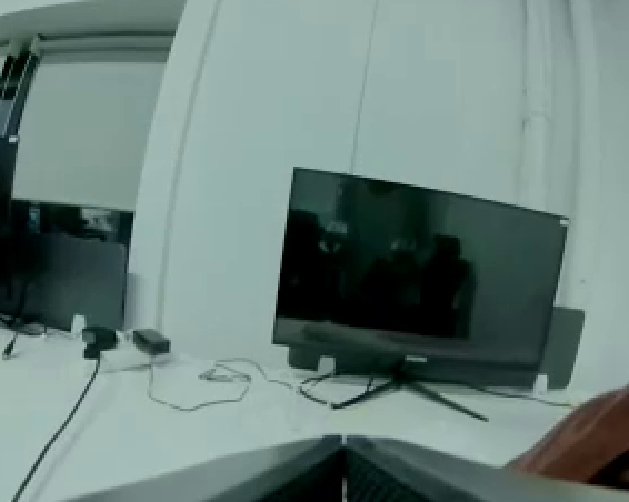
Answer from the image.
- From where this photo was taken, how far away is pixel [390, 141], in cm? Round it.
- 91 cm from the camera.
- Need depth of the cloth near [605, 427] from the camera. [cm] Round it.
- Somewhere near 14 cm.
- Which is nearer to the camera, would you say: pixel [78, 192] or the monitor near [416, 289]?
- The monitor near [416, 289] is in front.
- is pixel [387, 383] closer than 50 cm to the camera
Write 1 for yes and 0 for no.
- 0
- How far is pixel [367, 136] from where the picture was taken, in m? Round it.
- 0.91 m.
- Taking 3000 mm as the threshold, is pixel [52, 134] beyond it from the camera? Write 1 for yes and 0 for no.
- 0
